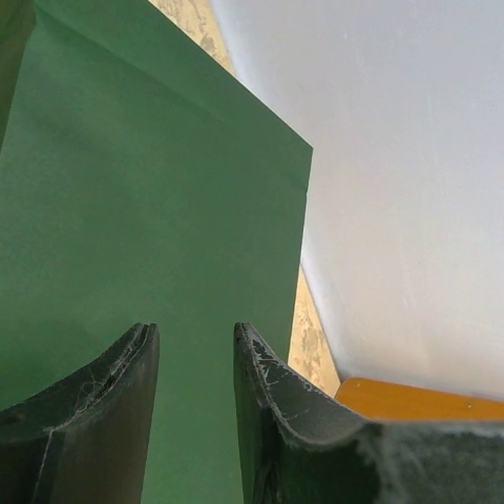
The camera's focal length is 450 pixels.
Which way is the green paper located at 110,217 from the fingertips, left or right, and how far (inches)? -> Around 1.6 in to the left.
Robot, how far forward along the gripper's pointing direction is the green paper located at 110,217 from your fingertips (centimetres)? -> Close to 6.9 cm.
